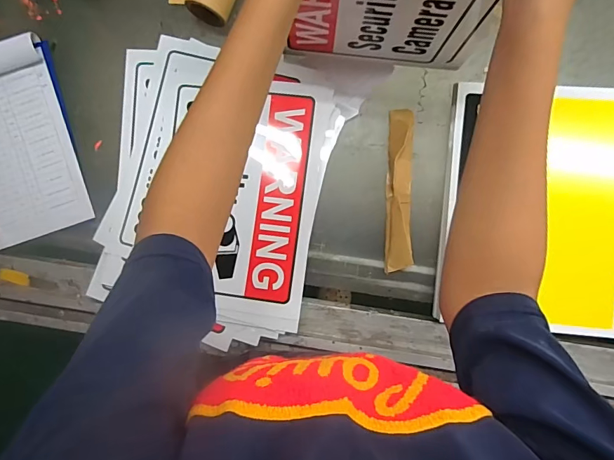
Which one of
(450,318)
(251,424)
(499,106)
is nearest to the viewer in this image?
(251,424)

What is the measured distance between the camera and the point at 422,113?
0.63 meters

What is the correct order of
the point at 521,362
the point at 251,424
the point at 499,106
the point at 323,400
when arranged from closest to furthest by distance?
1. the point at 251,424
2. the point at 323,400
3. the point at 521,362
4. the point at 499,106

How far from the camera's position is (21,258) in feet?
2.16

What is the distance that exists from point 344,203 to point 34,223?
0.51m

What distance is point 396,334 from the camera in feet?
2.10

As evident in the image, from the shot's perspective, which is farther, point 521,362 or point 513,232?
point 513,232

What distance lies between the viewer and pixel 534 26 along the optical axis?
0.31 m

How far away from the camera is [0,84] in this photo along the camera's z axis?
630 mm

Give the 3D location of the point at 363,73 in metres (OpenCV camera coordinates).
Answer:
(0.088, -0.245, 0.636)

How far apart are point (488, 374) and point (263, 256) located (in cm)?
36.0

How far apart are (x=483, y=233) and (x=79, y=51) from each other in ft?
2.20

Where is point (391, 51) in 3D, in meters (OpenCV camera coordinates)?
(0.120, -0.258, 0.588)

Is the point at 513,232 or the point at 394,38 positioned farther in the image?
the point at 394,38

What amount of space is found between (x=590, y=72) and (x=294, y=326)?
0.59 meters

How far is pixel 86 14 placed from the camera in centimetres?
64.1

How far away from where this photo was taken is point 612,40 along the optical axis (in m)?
0.63

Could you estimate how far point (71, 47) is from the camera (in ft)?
2.10

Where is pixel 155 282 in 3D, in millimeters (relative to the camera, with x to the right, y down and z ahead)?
(-109, 38, 281)

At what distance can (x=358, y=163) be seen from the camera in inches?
24.86

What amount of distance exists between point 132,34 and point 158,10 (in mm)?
58

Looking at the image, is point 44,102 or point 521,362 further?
point 44,102

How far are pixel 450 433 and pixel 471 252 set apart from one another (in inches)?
6.50
